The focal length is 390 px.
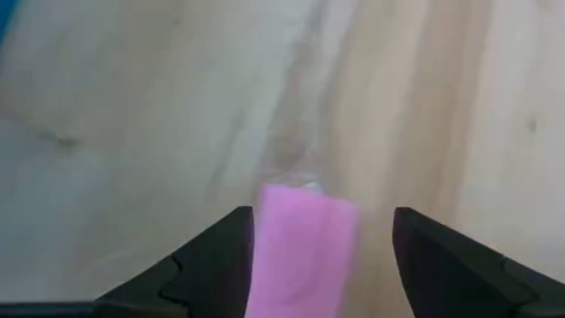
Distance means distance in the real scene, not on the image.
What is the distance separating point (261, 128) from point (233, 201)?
0.093 ft

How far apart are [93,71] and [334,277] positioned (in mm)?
111

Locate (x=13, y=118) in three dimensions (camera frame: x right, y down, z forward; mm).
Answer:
(-87, -13, 127)

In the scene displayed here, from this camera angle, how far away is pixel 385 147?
0.493 ft

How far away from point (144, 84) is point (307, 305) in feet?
0.313

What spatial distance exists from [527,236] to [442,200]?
3.9 cm

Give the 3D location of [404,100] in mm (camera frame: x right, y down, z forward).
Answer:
(49, -23, 155)

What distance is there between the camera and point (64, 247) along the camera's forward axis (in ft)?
0.410

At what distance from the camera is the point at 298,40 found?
0.496 ft

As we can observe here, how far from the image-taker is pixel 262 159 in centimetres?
14.1

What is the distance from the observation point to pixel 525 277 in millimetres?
66

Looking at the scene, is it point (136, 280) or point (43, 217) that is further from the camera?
point (43, 217)

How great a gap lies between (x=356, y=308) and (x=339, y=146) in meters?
0.059

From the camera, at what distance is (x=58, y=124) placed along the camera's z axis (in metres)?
0.130

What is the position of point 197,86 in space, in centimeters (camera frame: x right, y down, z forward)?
(-3.1, -2.6, 14.1)

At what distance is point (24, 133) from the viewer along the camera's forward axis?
127mm

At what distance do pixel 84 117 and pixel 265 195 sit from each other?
0.219 feet

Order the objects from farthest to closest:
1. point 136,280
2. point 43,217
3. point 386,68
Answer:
point 386,68 > point 43,217 > point 136,280

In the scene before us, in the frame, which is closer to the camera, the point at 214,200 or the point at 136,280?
the point at 136,280

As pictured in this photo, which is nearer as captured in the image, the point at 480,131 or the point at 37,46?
the point at 37,46

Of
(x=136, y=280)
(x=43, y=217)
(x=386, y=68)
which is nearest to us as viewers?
(x=136, y=280)

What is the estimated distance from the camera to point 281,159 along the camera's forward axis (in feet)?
0.467

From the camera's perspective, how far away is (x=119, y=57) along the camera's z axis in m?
0.137
